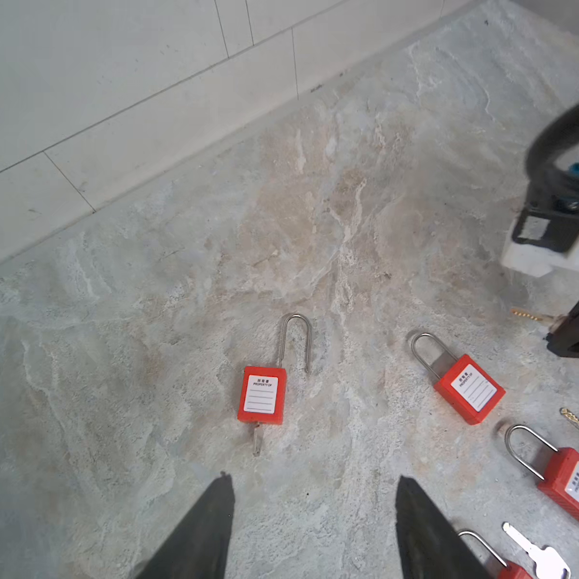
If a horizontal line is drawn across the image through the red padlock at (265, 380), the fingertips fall below it.
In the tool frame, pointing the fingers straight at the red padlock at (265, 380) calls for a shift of 3.9 cm left and 10.1 cm down.
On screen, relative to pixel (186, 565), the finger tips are higher.
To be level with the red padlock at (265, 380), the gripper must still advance 17.6 cm.
